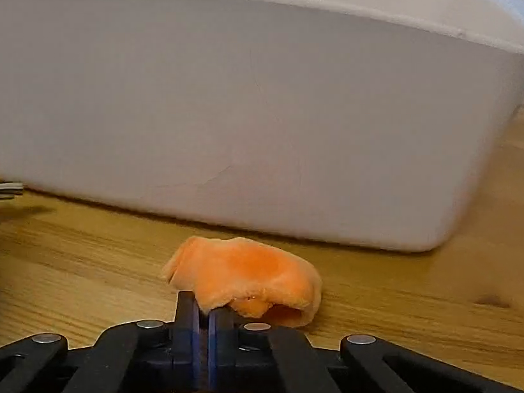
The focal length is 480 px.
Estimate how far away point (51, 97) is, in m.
0.19
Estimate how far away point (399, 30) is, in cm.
14.2
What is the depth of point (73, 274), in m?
0.20
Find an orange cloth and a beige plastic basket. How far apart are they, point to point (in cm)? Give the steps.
Orange cloth: pixel (265, 283), depth ≈ 13.2 cm
Beige plastic basket: pixel (223, 76), depth ≈ 16.5 cm
Offset in the image plane ≈ 6.8 cm
Depth offset = 16.5 − 13.2 = 3.3 cm
Total distance = √(offset in the image plane² + depth offset²) = √(6.8² + 3.3²) = 7.6 cm
